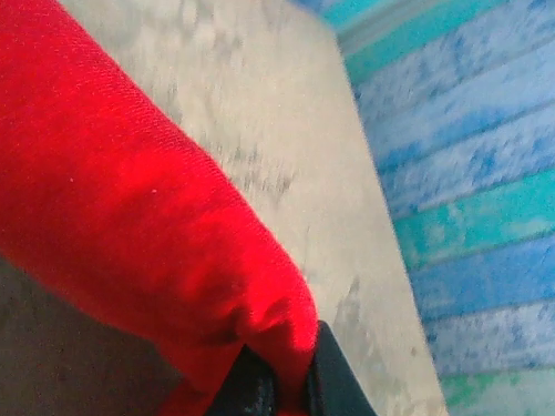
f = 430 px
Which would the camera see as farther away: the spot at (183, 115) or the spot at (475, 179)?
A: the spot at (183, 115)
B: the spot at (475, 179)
B: the spot at (475, 179)
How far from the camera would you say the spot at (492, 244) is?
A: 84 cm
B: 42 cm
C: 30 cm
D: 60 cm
D: 60 cm
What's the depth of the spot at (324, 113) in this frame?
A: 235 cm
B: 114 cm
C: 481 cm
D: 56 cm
D: 56 cm
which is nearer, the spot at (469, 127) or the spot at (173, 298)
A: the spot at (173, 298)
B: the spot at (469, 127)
A: the spot at (173, 298)
